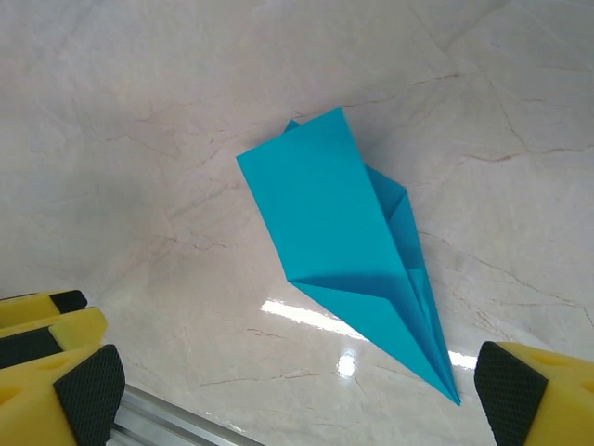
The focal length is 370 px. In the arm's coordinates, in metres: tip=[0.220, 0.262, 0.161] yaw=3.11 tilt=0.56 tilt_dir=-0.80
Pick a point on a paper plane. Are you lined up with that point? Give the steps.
Paper plane: at (353, 252)
Going straight down, the gripper lands at: (388, 269)
Error right in the picture ≈ -0.021 m
Error up in the picture ≈ 0.008 m
Picture right, in the arm's axes = (cos(yaw), sin(yaw)) = (cos(3.11), sin(3.11)) = (-1.000, 0.032)
Picture up, in the arm's axes = (-sin(yaw), cos(yaw)) = (-0.032, -1.000)
Move = error right × picture right + error up × picture up = -0.021 × (-1.000, 0.032) + 0.008 × (-0.032, -1.000) = (0.021, -0.009) m
Target = tip + move = (0.220, 0.262) + (0.021, -0.009) = (0.241, 0.253) m
Length of the move = √(0.021² + (-0.009)²) = 0.023 m
Lined up (within 0.02 m)? 0.023 ≥ 0.02, so no
